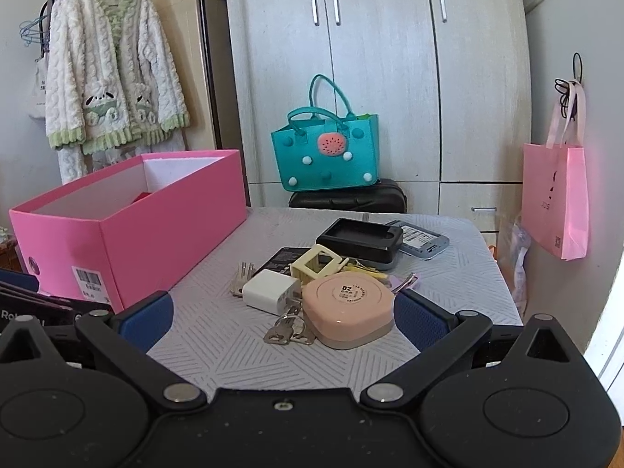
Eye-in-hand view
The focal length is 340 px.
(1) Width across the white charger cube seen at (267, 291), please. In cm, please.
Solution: I'd put it at 4.7 cm.
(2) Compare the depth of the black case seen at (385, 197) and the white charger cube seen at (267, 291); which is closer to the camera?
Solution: Should be the white charger cube.
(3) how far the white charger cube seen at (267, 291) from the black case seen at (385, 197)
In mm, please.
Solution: Best guess: 754 mm.
